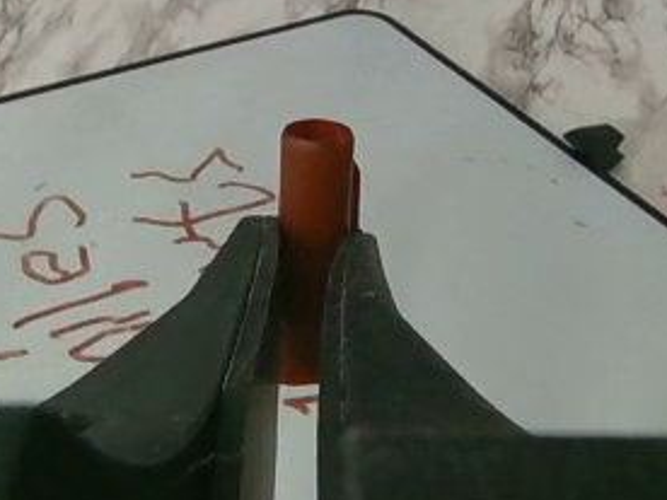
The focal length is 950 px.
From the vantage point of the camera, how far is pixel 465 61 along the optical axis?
55.3cm

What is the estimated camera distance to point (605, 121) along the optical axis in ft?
1.65

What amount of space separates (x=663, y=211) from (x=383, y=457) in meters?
0.47

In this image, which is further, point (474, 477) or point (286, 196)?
point (286, 196)

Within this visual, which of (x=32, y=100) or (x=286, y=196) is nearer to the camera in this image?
(x=286, y=196)

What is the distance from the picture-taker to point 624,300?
0.39 metres

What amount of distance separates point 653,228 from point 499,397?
131 millimetres

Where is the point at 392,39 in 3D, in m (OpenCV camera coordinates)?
(0.035, -0.123, 0.547)

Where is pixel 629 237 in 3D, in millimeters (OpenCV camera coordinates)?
(132, -6, 423)

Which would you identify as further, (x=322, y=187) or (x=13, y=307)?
(x=13, y=307)

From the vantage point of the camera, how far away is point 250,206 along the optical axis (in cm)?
42.5

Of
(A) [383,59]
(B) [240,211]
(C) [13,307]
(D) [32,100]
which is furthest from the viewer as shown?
(A) [383,59]

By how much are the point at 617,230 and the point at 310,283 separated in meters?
0.31

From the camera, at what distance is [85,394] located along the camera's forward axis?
0.281 feet

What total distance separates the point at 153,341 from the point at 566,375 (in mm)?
283

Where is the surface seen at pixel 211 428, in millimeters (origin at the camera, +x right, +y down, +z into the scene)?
(-10, 14, 78)

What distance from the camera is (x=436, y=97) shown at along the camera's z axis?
1.643ft

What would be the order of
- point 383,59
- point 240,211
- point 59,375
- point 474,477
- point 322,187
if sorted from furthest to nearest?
point 383,59 → point 240,211 → point 59,375 → point 322,187 → point 474,477

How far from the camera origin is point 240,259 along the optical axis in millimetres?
129

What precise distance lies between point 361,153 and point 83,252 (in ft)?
0.47

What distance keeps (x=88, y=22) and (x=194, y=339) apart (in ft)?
2.09

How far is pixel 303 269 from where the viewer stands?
0.14 metres

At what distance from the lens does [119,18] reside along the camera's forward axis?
0.68m
